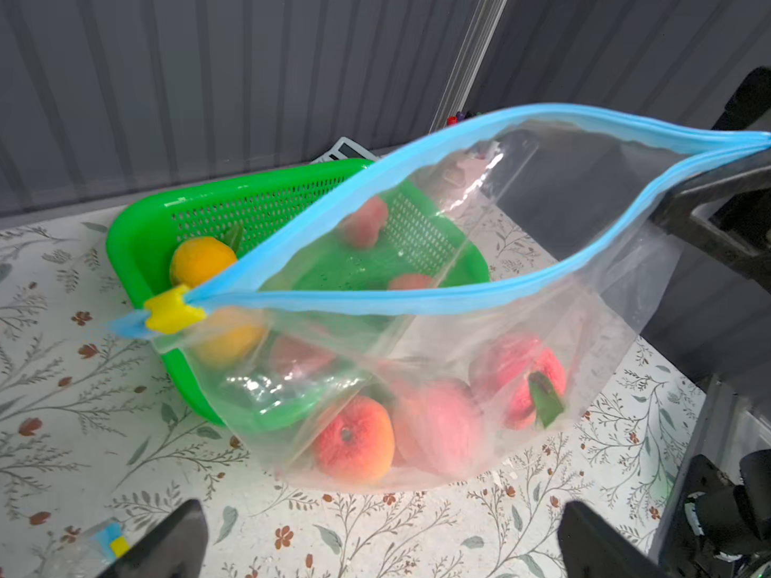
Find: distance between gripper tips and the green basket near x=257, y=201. About 40.5 cm.
